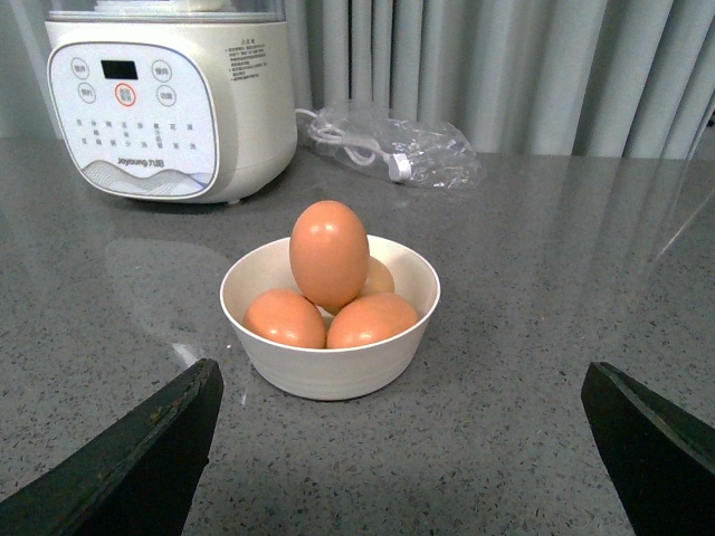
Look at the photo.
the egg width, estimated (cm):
4.2
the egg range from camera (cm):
22.4
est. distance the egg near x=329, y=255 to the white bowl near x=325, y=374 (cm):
5.9
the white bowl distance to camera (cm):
20.8
